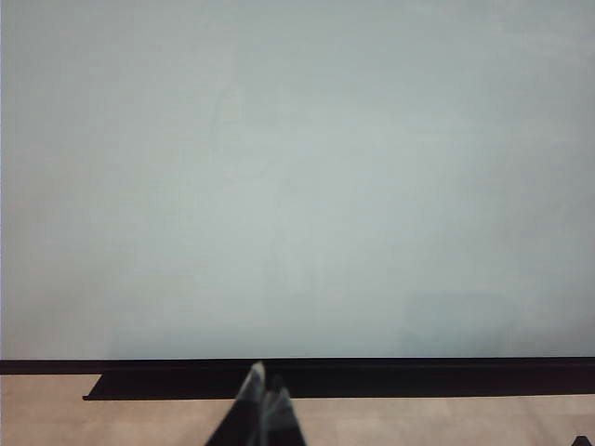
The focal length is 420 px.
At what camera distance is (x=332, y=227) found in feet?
1.64

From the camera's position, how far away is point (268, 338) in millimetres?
566

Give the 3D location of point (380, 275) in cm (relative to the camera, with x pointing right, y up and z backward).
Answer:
(9.5, -6.5, -52.9)

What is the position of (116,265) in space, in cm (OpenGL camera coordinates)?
(-22.9, -5.0, -51.3)

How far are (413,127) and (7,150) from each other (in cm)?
43.5

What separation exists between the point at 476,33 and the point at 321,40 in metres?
0.15

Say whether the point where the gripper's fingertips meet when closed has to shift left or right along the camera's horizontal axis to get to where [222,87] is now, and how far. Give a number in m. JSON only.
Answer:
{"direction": "left", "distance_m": 0.075}

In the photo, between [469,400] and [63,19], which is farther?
[469,400]

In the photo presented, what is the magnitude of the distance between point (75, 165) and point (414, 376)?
0.47m

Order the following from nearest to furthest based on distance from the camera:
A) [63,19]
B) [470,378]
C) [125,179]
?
[63,19], [125,179], [470,378]

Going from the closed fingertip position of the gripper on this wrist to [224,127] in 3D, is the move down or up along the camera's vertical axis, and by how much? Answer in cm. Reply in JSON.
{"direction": "up", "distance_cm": 14.0}

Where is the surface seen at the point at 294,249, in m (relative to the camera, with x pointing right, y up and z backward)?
(-0.014, -0.031, -0.511)

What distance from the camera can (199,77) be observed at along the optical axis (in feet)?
1.40

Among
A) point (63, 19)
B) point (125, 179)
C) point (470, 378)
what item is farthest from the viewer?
point (470, 378)

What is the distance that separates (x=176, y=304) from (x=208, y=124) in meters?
0.24

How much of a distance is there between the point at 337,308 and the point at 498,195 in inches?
9.39

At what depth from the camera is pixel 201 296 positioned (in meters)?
0.54

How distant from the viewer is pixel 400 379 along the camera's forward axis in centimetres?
53.7

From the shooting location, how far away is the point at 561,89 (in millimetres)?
443

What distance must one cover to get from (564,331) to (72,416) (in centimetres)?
63.1

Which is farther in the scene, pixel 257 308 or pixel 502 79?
pixel 257 308

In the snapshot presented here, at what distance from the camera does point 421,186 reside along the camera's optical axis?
0.48 metres

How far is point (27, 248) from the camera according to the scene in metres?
0.50

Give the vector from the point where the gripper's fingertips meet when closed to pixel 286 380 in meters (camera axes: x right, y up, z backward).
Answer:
(-0.014, -0.160, -0.439)

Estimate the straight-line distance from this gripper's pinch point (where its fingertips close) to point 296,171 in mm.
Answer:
387

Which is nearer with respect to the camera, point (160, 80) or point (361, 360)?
point (160, 80)

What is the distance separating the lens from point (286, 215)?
19.33 inches
